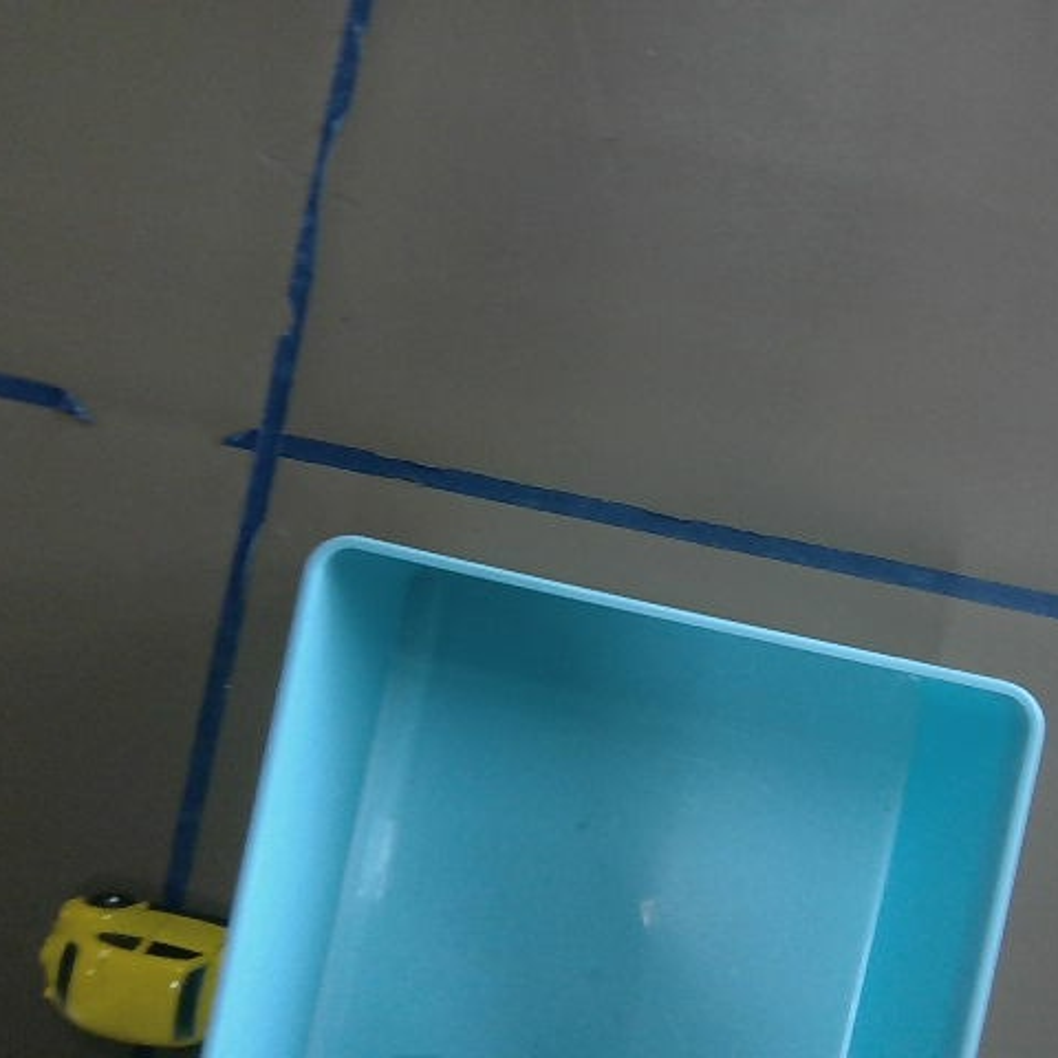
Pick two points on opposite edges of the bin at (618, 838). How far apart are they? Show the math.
Actual size ~ 24.8 cm
Opposite edges: (257, 791), (1001, 949)
Apparent size = sqrt((1001 - 257)**2 + (949 - 791)**2) = 761 px
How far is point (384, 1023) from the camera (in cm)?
43.3
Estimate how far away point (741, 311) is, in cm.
43.9
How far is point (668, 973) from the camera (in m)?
0.43
